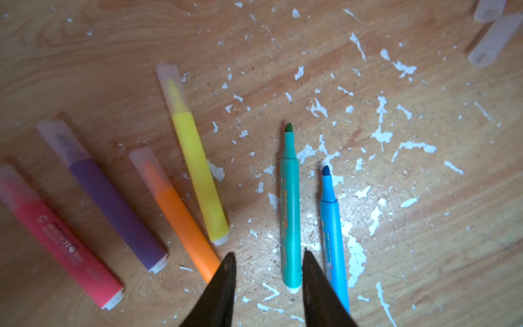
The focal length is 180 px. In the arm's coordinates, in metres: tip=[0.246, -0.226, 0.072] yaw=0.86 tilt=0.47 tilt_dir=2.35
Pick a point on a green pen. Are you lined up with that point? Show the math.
Green pen: at (289, 170)
Going straight down, the gripper lands at: (261, 222)
Gap right in the image ≈ 0.021 m
Gap up in the image ≈ 0.042 m
Image right, in the arm's axes = (cos(yaw), sin(yaw)) = (cos(0.86), sin(0.86)) = (0.652, 0.758)
Image up, in the arm's axes = (-sin(yaw), cos(yaw)) = (-0.758, 0.652)
Move = gap right * image right + gap up * image up = 0.021 * (0.652, 0.758) + 0.042 * (-0.758, 0.652) = (-0.018, 0.043) m
Target = tip + move = (0.246, -0.226) + (-0.018, 0.043) = (0.228, -0.183) m
Length of the move = sqrt((-0.018)^2 + 0.043^2) = 0.047 m
Lined up (within 0.02 m)? 0.047 >= 0.02, so no
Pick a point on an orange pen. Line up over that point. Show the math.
Orange pen: at (142, 157)
Going straight down, the gripper lands at: (261, 222)
Gap right in the image ≈ -0.090 m
Gap up in the image ≈ 0.051 m
Image right, in the arm's axes = (cos(yaw), sin(yaw)) = (cos(0.86), sin(0.86)) = (0.652, 0.758)
Image up, in the arm's axes = (-sin(yaw), cos(yaw)) = (-0.758, 0.652)
Move = gap right * image right + gap up * image up = -0.090 * (0.652, 0.758) + 0.051 * (-0.758, 0.652) = (-0.097, -0.035) m
Target = tip + move = (0.246, -0.226) + (-0.097, -0.035) = (0.149, -0.261) m
Length of the move = sqrt((-0.097)^2 + (-0.035)^2) = 0.103 m
Lined up already (within 0.02 m)? 0.103 >= 0.02, so no
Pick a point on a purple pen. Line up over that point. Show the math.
Purple pen: at (58, 136)
Going straight down, the gripper lands at: (261, 222)
Gap right in the image ≈ -0.151 m
Gap up in the image ≈ 0.067 m
Image right, in the arm's axes = (cos(yaw), sin(yaw)) = (cos(0.86), sin(0.86)) = (0.652, 0.758)
Image up, in the arm's axes = (-sin(yaw), cos(yaw)) = (-0.758, 0.652)
Move = gap right * image right + gap up * image up = -0.151 * (0.652, 0.758) + 0.067 * (-0.758, 0.652) = (-0.149, -0.071) m
Target = tip + move = (0.246, -0.226) + (-0.149, -0.071) = (0.097, -0.297) m
Length of the move = sqrt((-0.149)^2 + (-0.071)^2) = 0.165 m
Lined up already (within 0.02 m)? 0.165 >= 0.02, so no
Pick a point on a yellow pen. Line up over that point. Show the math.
Yellow pen: at (216, 226)
Going straight down, the gripper lands at: (261, 222)
Gap right in the image ≈ -0.035 m
Gap up in the image ≈ 0.002 m
Image right, in the arm's axes = (cos(yaw), sin(yaw)) = (cos(0.86), sin(0.86)) = (0.652, 0.758)
Image up, in the arm's axes = (-sin(yaw), cos(yaw)) = (-0.758, 0.652)
Move = gap right * image right + gap up * image up = -0.035 * (0.652, 0.758) + 0.002 * (-0.758, 0.652) = (-0.024, -0.025) m
Target = tip + move = (0.246, -0.226) + (-0.024, -0.025) = (0.222, -0.251) m
Length of the move = sqrt((-0.024)^2 + (-0.025)^2) = 0.035 m
Lined up already (within 0.02 m)? 0.035 >= 0.02, so no
